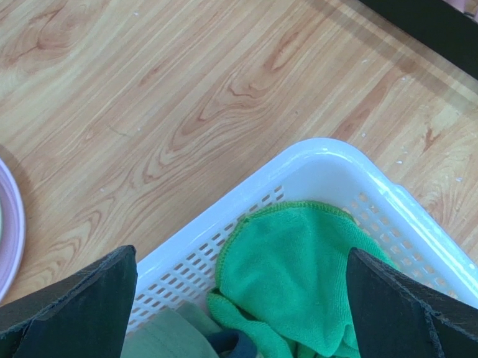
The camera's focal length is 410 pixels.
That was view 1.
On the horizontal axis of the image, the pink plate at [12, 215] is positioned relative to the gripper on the left.
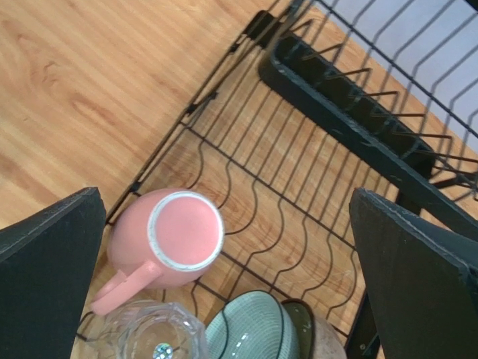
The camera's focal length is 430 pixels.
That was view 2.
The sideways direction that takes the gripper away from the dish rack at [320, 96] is left.
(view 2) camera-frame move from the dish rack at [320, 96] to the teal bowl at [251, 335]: 3.0 centimetres to the left, 19.8 centimetres down and 15.4 centimetres forward
